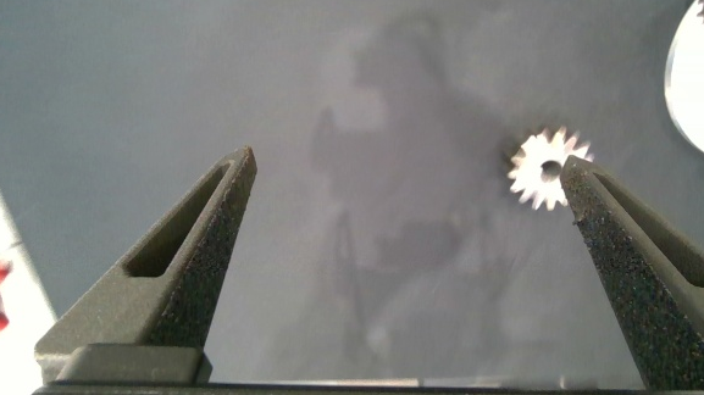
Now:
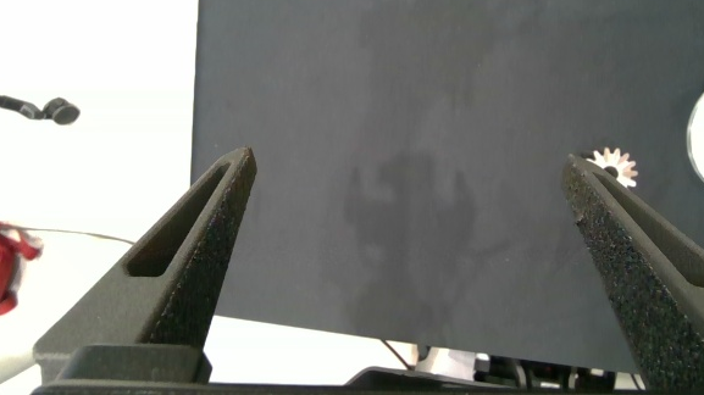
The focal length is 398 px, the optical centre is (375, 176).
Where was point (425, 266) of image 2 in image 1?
[336, 308]
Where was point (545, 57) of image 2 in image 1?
[439, 0]
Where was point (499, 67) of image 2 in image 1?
[372, 29]
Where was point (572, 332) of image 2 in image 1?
[533, 350]
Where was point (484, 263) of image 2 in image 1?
[410, 294]
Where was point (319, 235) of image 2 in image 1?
hidden
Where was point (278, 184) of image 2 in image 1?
[124, 245]
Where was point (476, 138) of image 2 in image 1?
[362, 140]
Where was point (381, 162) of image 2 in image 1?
hidden
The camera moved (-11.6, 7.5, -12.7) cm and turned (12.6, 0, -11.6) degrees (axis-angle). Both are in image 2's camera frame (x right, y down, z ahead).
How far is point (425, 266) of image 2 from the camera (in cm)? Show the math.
Match in image 1: (336, 308)
Lens distortion: small
With the camera's turn undone = (336, 308) rotated by (-12.6, 0, 11.6) degrees = (294, 402)
Disparity in y = 402 - 266 = 136 px
Pixels from centre = 402 - 176 = 226 px
Depth = (focal length * move down - pixels from centre * move ahead) / disparity = (398 * 7.5 - 226 * (-12.7)) / 136 = (2985 - (-2870.2)) / 136 = 5855.2 / 136 = 43.1 cm
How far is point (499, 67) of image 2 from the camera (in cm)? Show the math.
Match in image 1: (372, 29)
Lens distortion: small
With the camera's turn undone = (372, 29) rotated by (-12.6, 0, 11.6) degrees = (392, 124)
Disparity in x = 392 - 499 = -107 px
Pixels from centre = 392 - 375 = 17 px
Depth = (focal length * move right - pixels from centre * move ahead) / disparity = (398 * (-11.6) - 17 * (-12.7)) / (-107) = (-4616.8 - (-215.9)) / (-107) = -4400.9 / (-107) = 41.1 cm
